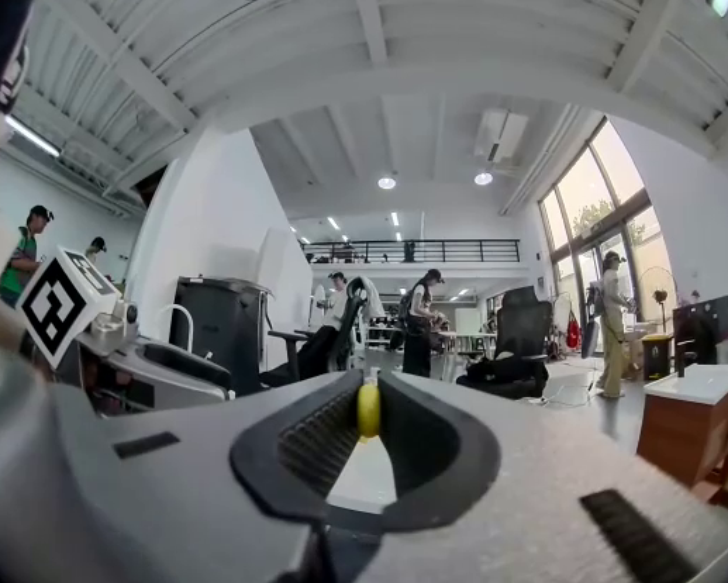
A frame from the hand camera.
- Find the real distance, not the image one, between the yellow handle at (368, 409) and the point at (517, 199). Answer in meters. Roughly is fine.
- 6.8 m.
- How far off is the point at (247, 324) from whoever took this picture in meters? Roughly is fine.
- 1.4 m.
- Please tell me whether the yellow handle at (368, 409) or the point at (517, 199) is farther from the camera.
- The point at (517, 199).
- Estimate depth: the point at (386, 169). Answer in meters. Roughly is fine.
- 5.2 m.
